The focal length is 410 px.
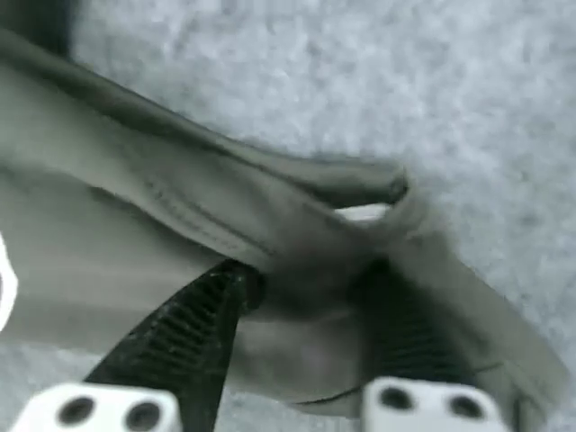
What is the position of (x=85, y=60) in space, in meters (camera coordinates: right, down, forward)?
(-0.052, -0.039, 0.107)

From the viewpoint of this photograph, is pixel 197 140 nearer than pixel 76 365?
Yes

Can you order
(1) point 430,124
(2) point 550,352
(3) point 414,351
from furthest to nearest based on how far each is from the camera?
1. (2) point 550,352
2. (1) point 430,124
3. (3) point 414,351

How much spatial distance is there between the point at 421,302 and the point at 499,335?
0.05 m

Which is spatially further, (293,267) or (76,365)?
(76,365)

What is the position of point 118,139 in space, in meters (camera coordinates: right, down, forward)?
(-0.045, -0.019, 0.113)

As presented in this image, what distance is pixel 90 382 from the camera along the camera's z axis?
0.260 ft

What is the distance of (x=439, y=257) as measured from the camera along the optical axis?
123mm

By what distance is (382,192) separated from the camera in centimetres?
11.4

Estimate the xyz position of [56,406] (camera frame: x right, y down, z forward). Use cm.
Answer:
(-4.0, 3.4, 7.2)

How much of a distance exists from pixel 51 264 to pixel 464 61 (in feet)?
0.43

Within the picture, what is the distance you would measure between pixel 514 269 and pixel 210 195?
97 mm

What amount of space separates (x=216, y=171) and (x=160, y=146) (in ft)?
0.06

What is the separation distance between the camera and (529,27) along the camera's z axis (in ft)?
0.32

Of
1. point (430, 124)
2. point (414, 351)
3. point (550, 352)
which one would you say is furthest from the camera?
point (550, 352)

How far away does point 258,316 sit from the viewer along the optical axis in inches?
5.29

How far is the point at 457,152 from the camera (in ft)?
0.37

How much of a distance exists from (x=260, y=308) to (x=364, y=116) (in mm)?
68

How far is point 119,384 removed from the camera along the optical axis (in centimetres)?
7.9

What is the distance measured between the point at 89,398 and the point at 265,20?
89 millimetres

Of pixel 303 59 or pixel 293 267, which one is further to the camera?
pixel 293 267

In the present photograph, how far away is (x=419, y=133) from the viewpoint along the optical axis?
110 mm

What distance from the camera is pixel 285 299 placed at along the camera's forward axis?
0.13 metres
